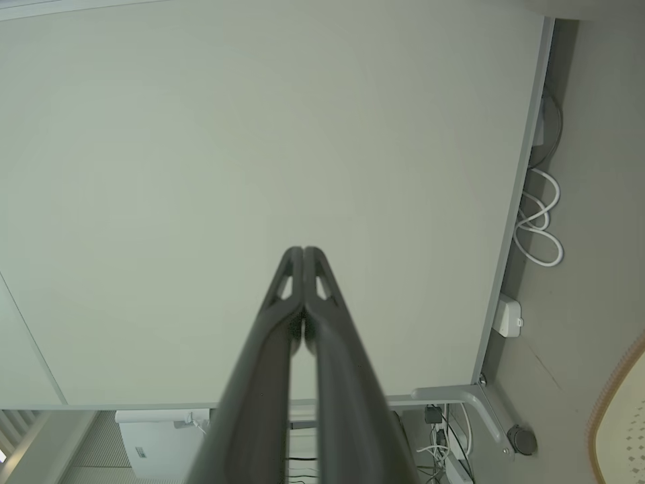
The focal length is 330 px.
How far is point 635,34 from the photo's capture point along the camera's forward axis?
0.47 m

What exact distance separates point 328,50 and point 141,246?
1.772 ft

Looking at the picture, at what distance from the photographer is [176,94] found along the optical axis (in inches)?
22.22

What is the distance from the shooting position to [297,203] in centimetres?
66.9

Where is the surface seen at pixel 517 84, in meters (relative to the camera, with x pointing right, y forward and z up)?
(0.350, 0.595, 0.284)

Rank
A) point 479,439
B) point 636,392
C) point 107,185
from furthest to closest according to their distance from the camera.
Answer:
point 479,439, point 107,185, point 636,392

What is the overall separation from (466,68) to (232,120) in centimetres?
42.5

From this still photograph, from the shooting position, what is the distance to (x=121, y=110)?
22.38 inches

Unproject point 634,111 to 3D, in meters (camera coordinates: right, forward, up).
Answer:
(0.470, 0.492, 0.196)

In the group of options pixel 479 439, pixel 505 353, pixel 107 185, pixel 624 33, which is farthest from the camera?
pixel 479 439

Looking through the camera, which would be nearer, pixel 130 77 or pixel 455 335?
pixel 130 77

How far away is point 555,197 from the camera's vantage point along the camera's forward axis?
2.206 ft

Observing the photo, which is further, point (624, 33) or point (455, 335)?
point (455, 335)

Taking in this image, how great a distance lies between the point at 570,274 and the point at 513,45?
1.438 feet

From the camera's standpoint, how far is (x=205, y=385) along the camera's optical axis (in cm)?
88.6

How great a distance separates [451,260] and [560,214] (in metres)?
0.23

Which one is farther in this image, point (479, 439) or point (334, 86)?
point (479, 439)

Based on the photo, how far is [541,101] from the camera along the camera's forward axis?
0.65 m

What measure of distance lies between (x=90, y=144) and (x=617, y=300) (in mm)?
968

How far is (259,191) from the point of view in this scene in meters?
0.65

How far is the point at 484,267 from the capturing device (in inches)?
30.08

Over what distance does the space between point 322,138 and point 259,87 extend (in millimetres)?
144

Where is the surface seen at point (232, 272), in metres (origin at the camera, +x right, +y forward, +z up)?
(-0.203, 0.731, -0.069)
